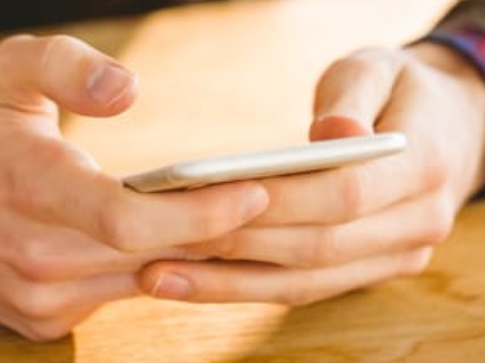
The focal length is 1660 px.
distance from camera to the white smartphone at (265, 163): 689 millimeters
